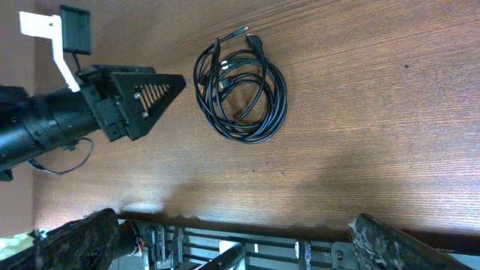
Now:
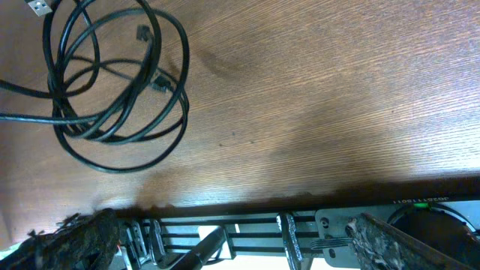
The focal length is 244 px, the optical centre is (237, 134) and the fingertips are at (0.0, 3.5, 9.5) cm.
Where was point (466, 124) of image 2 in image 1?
[475, 188]
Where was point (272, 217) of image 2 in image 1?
[290, 242]
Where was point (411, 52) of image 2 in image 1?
[431, 120]
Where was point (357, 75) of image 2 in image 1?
[383, 131]
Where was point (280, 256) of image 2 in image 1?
out of view
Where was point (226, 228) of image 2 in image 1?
[246, 246]
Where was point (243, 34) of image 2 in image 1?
[290, 82]
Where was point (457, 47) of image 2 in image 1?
[471, 123]
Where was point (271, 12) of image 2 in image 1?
[316, 69]
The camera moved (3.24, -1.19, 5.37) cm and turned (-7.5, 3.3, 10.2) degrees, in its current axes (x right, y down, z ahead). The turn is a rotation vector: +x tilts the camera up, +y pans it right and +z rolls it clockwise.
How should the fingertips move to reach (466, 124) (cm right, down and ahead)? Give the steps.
Match in image 1: (475, 188)
Lens distortion: small
Corrected for the turn = (475, 188) rotated by (7.5, -3.3, -10.2) degrees = (450, 115)
Parallax in x = 450 - 466 = -16 px
Pixels from centre = 450 - 237 = 213 px
Depth = (focal length × move right - pixels from centre × move ahead) / parallax = (244 × 3.24 - 213 × 5.37) / (-16) = (790.56 - 1143.81) / (-16) = -353.25 / (-16) = 22.1 cm
Right of the camera = (x - centre x) × depth / focal length = (466 - 237) × 22.1 / 244 = 20.7 cm
Down from the camera = (y - centre y) × depth / focal length = (124 - 134) × 22.1 / 244 = -0.9 cm
From the fingertips = (right, down, depth) - fingertips = (20.7, -0.9, 22.1) - (0.0, 3.5, 9.5) = (20.7, -4.4, 12.6) cm
Would closing now pinch that exact spot? no
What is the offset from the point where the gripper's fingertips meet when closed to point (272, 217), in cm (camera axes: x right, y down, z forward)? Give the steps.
Match in image 1: (290, 242)
Lens distortion: small
Corrected for the turn = (290, 242) rotated by (7.5, -3.3, -10.2) degrees = (288, 196)
Parallax in y = 196 - 217 = -21 px
Pixels from centre = 196 - 134 = 62 px
Depth = (focal length × move down - pixels from centre × move ahead) / parallax = (244 × (-1.19) - 62 × 5.37) / (-21) = (-290.36 - 332.94) / (-21) = -623.3 / (-21) = 29.7 cm
Right of the camera = (x - centre x) × depth / focal length = (272 - 237) × 29.7 / 244 = 4.3 cm
Down from the camera = (y - centre y) × depth / focal length = (217 - 134) × 29.7 / 244 = 10.1 cm
From the fingertips = (right, down, depth) - fingertips = (4.3, 10.1, 29.7) - (0.0, 3.5, 9.5) = (4.3, 6.6, 20.2) cm
Would closing now pinch that exact spot? no
